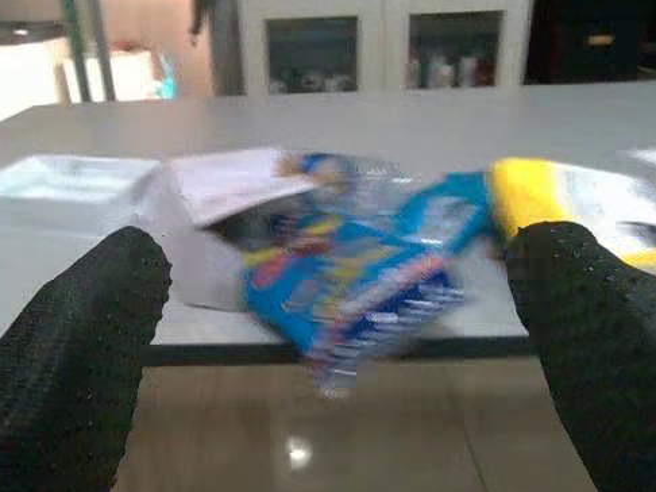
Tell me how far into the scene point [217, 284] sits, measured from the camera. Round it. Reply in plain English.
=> From where the picture was taken, point [217, 284] is about 33 cm away.
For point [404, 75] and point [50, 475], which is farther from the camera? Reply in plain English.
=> Comparing point [50, 475] and point [404, 75], the more distant object is point [404, 75].
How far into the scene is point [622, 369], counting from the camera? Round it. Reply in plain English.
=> Along the camera's viewing axis, point [622, 369] is 7 cm out.
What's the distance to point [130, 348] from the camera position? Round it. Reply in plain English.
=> The distance from the camera to point [130, 348] is 8 cm.
